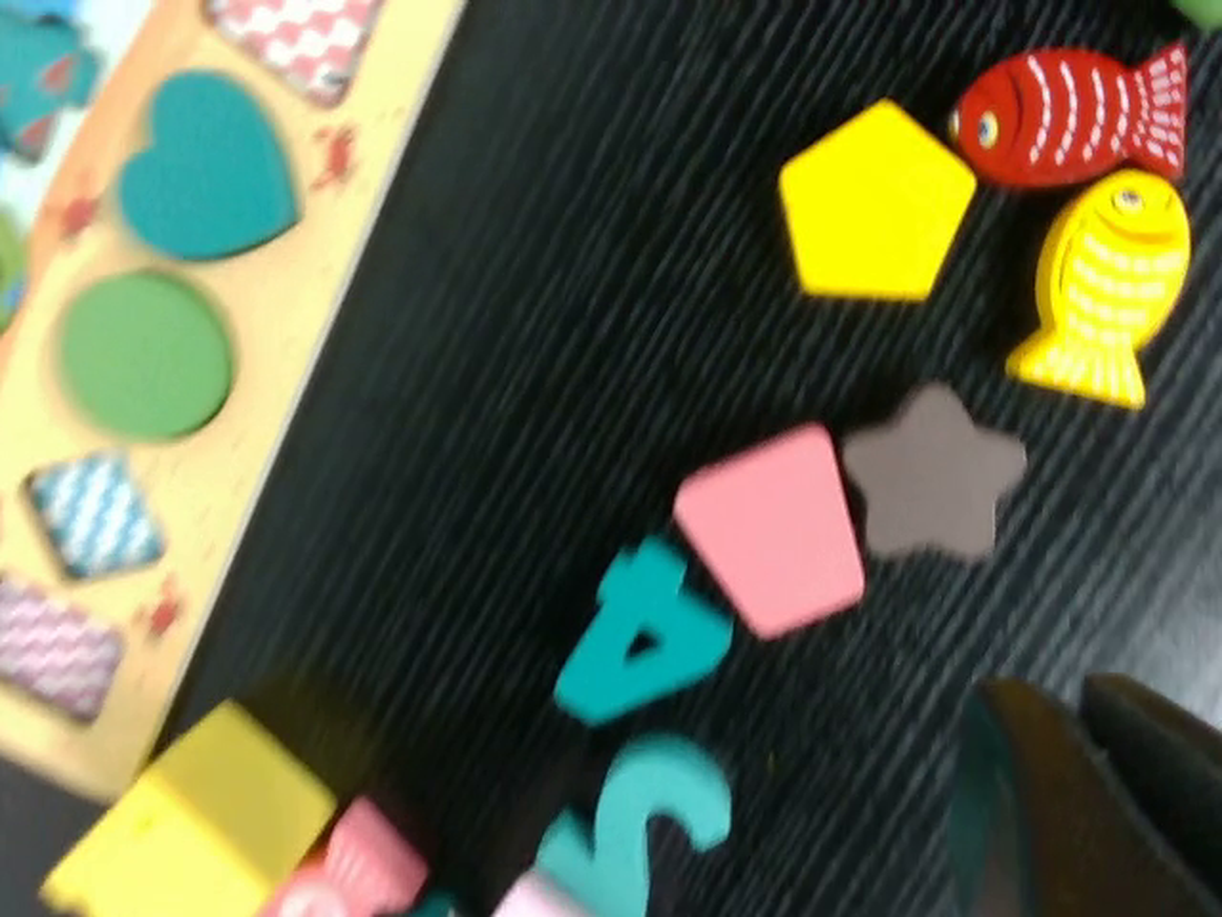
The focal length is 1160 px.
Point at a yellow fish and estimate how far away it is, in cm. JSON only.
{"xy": [1096, 285], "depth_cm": 20.7}
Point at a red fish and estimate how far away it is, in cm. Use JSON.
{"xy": [1066, 117], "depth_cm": 20.6}
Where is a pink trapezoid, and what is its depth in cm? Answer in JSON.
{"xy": [772, 528], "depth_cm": 22.5}
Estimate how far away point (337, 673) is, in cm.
24.8
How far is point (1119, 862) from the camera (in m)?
0.081
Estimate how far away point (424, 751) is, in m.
0.248
